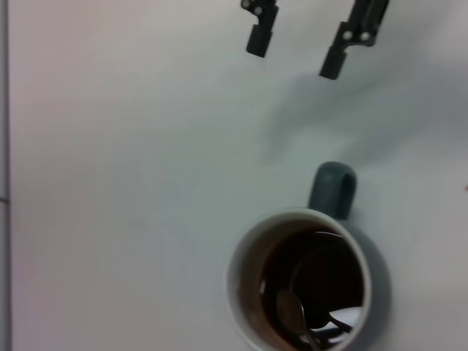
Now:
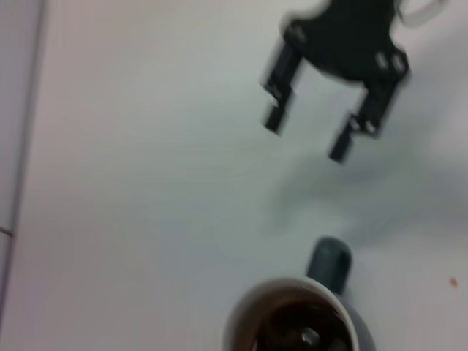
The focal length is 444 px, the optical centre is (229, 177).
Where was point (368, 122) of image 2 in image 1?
[362, 31]
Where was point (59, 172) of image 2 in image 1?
[41, 129]
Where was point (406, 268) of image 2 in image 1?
[413, 183]
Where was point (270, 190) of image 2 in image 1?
[262, 120]
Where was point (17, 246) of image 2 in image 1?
[13, 211]
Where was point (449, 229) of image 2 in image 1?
[455, 137]
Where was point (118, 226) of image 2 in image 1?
[110, 178]
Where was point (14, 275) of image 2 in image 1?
[15, 240]
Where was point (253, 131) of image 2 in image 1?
[236, 59]
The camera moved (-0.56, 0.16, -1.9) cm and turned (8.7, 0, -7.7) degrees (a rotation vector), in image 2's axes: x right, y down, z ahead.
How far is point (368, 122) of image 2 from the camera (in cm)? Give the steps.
In image 1: (362, 31)
Lens distortion: small
Without the rotation = (362, 31) rotated by (-8.7, 0, 7.7) degrees = (371, 121)
Parallax in x = 371 − 368 = 3 px, too small to triangulate
Depth by eye ≈ 24.7 cm
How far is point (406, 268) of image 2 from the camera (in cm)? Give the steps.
In image 1: (413, 183)
Lens distortion: small
Without the rotation = (413, 183) rotated by (-8.7, 0, 7.7) degrees = (409, 276)
Parallax in y = 276 − 268 = 8 px, too small to triangulate
Depth by eye ≈ 27.9 cm
